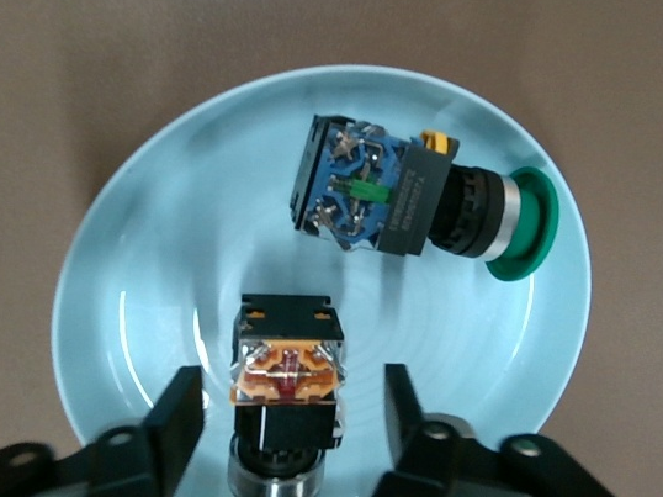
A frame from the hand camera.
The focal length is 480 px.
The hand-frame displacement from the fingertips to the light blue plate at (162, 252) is 1.7 inches to the left, 1.9 inches up and 0.0 inches back.
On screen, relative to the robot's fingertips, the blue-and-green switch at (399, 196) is higher.
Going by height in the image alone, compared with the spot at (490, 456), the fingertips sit higher.
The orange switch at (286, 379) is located 0.6 inches from the end effector's fingertips.
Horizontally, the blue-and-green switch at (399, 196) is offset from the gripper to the right.
